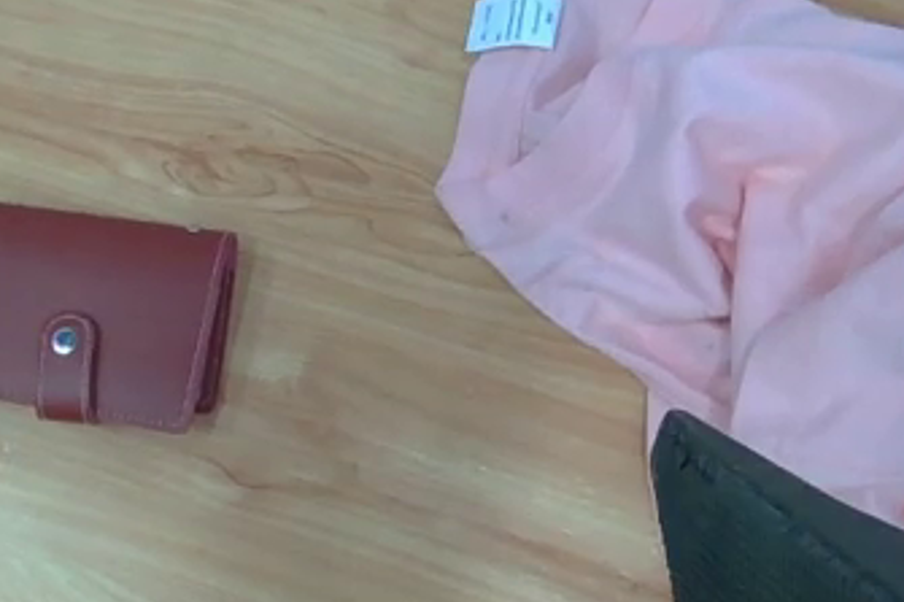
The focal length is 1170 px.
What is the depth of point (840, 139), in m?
0.397
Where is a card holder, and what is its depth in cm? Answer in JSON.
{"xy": [82, 317], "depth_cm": 43.6}
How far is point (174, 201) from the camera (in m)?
0.469
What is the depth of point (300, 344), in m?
0.451
